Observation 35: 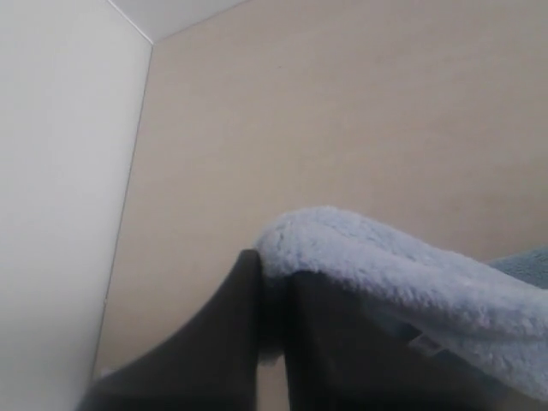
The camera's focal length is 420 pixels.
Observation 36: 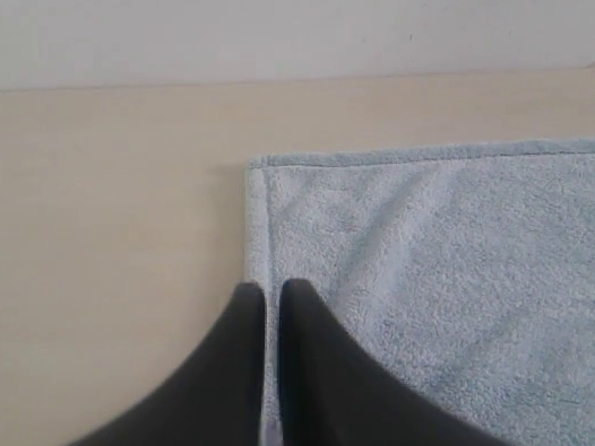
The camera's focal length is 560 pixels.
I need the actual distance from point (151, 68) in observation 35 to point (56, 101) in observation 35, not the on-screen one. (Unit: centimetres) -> I'd say 22.2cm.
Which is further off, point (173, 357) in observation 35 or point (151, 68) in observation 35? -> Point (151, 68) in observation 35, by depth.
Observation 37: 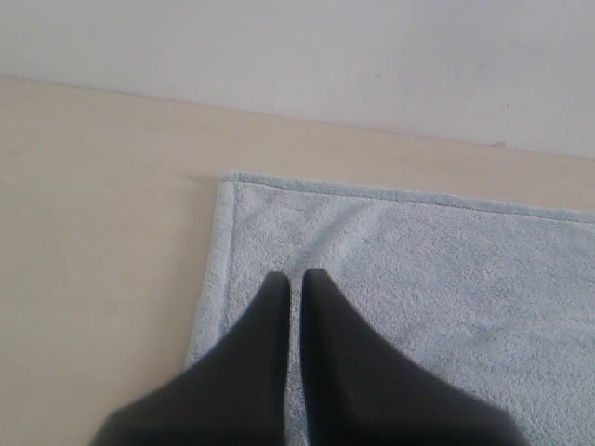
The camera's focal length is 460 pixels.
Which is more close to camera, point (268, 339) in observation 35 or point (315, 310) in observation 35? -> Point (315, 310) in observation 35 is in front.
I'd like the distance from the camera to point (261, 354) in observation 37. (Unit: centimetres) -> It's about 7.6cm away.
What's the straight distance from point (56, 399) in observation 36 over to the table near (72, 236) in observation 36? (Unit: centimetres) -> It's about 15.7cm.
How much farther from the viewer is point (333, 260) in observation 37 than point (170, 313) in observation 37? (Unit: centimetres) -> Point (333, 260) in observation 37 is 7.3cm farther back.
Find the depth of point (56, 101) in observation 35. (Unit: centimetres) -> Around 53.9cm.
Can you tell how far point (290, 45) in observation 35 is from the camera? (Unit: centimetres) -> Point (290, 45) in observation 35 sits about 58.6cm away.
